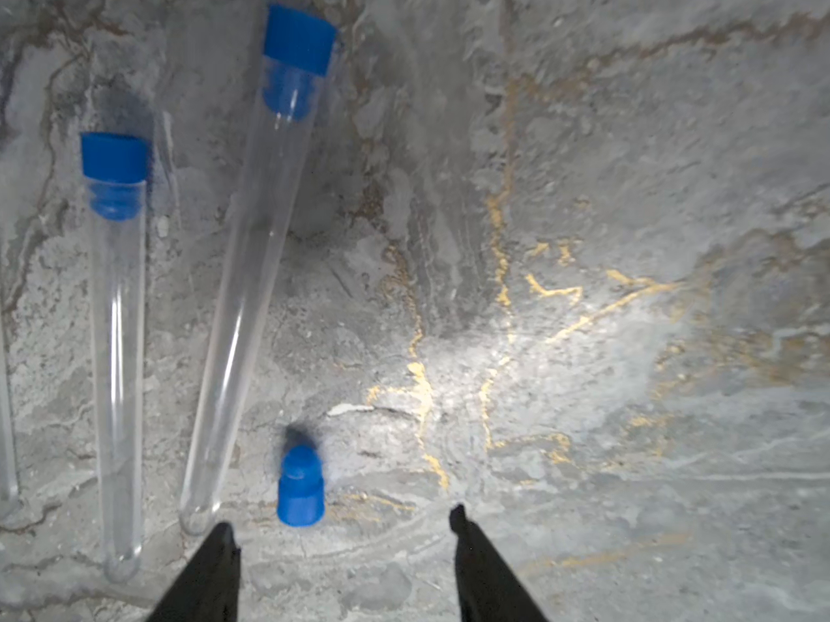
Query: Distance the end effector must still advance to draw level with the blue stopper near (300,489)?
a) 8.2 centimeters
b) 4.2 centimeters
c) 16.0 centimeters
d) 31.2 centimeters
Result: b
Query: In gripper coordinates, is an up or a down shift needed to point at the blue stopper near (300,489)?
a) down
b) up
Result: a
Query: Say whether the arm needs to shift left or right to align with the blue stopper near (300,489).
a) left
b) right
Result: a
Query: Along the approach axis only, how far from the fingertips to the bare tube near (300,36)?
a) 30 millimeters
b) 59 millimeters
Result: b
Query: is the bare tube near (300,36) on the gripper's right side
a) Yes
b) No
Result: b
